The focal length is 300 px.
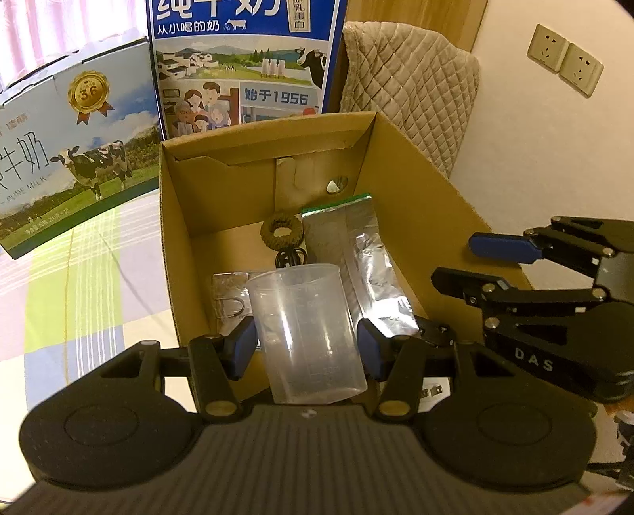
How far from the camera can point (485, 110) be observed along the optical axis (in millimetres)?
569

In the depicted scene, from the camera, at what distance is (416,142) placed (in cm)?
58.9

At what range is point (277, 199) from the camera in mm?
317

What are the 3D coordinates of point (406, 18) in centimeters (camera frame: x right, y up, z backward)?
(18.2, 43.6, -39.9)

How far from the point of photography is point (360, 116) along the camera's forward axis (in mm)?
266

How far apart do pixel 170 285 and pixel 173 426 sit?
10.2 cm

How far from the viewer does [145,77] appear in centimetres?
23.5

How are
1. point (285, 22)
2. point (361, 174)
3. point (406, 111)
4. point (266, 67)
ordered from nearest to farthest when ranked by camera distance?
point (285, 22), point (266, 67), point (361, 174), point (406, 111)

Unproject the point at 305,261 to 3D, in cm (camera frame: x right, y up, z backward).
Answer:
(-0.3, -0.9, -30.8)

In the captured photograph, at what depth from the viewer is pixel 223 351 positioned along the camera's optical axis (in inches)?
4.05

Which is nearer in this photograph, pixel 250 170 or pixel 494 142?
pixel 250 170

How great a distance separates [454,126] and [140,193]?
0.67 meters

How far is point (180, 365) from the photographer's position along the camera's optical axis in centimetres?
8.8

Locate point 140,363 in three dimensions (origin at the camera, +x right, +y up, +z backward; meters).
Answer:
(-0.055, -0.036, -0.081)

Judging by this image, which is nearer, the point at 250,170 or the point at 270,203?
the point at 250,170

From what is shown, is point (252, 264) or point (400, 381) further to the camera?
point (252, 264)

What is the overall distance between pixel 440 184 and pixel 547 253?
0.11 meters

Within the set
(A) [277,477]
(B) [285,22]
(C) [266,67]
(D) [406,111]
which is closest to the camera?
(A) [277,477]

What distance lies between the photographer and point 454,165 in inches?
28.48

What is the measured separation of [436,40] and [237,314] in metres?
0.58

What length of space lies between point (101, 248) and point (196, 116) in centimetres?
20.7

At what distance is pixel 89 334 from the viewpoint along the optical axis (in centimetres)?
23.3

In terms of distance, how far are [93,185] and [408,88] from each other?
52.7cm
